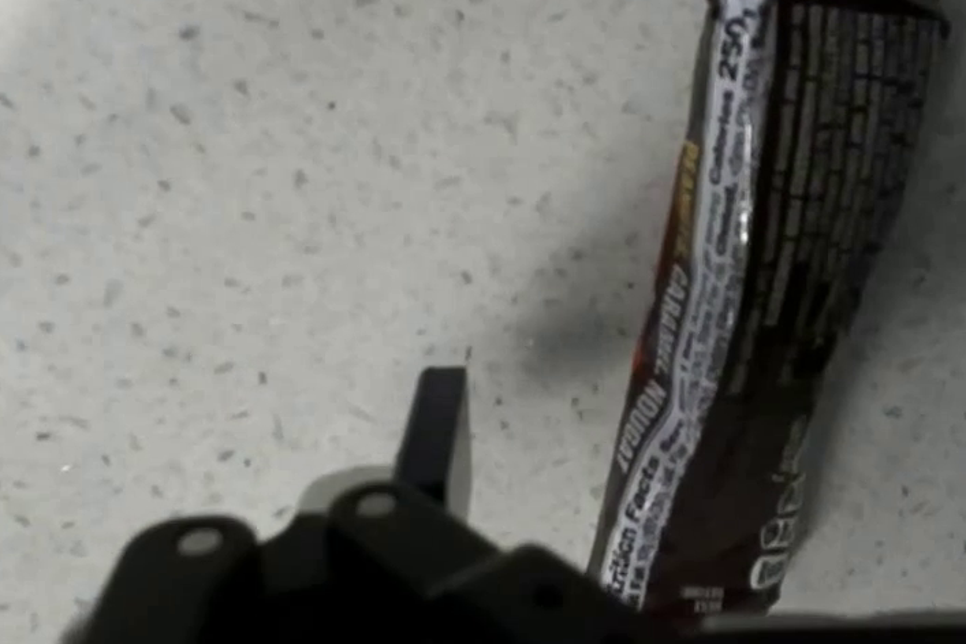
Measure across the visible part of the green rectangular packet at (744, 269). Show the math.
Real span ~ 3.3 cm
Endpoints: (661, 248), (859, 300)
Span in the image = sqrt((859 - 661)**2 + (300 - 248)**2) = 205 px
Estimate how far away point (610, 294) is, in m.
0.18
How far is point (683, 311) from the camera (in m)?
0.16
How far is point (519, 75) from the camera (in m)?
0.16
